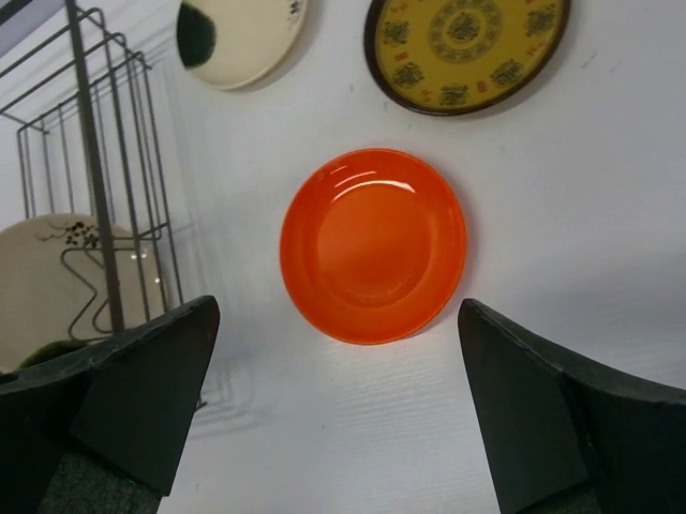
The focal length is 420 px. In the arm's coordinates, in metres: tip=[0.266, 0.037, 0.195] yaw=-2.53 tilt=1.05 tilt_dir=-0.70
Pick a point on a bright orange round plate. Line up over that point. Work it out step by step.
Bright orange round plate: pixel (375, 235)
Spot straight below the gripper: (440, 307)
Offset right in the picture ~ -0.052 m
Offset up in the picture ~ 0.056 m
Picture right, in the arm's axes = (cos(yaw), sin(yaw)) = (cos(-2.53), sin(-2.53)) = (-0.819, -0.574)
Picture up, in the arm's axes = (-sin(yaw), cos(yaw)) = (0.574, -0.819)
Move = offset right * picture right + offset up * picture up = -0.052 * (-0.819, -0.574) + 0.056 * (0.574, -0.819) = (0.075, -0.016) m
New position = tip + move = (0.266, 0.037) + (0.075, -0.016) = (0.341, 0.021) m
Length of the move = sqrt(0.075**2 + (-0.016)**2) = 0.077 m
Lined up before moving (within 0.02 m)? 0.077 >= 0.02, so no
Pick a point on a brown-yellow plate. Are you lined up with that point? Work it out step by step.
Brown-yellow plate: pixel (446, 58)
Spot straight below the gripper: (440, 307)
Offset right in the picture ~ 0.008 m
Offset up in the picture ~ 0.190 m
Picture right, in the arm's axes = (cos(yaw), sin(yaw)) = (cos(-2.53), sin(-2.53)) = (-0.819, -0.574)
Picture up, in the arm's axes = (-sin(yaw), cos(yaw)) = (0.574, -0.819)
Move = offset right * picture right + offset up * picture up = 0.008 * (-0.819, -0.574) + 0.190 * (0.574, -0.819) = (0.103, -0.160) m
New position = tip + move = (0.266, 0.037) + (0.103, -0.160) = (0.369, -0.123) m
Length of the move = sqrt(0.103**2 + (-0.160)**2) = 0.190 m
Lined up (within 0.02 m)? 0.190 >= 0.02, so no
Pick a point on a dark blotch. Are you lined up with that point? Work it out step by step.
Dark blotch: pixel (196, 32)
Spot straight below the gripper: (440, 307)
Offset right in the picture ~ -0.237 m
Offset up in the picture ~ 0.272 m
Picture right, in the arm's axes = (cos(yaw), sin(yaw)) = (cos(-2.53), sin(-2.53)) = (-0.819, -0.574)
Picture up, in the arm's axes = (-sin(yaw), cos(yaw)) = (0.574, -0.819)
Move = offset right * picture right + offset up * picture up = -0.237 * (-0.819, -0.574) + 0.272 * (0.574, -0.819) = (0.350, -0.087) m
New position = tip + move = (0.266, 0.037) + (0.350, -0.087) = (0.616, -0.050) m
Length of the move = sqrt(0.350**2 + (-0.087)**2) = 0.361 m
Lined up (within 0.02 m)? 0.361 >= 0.02, so no
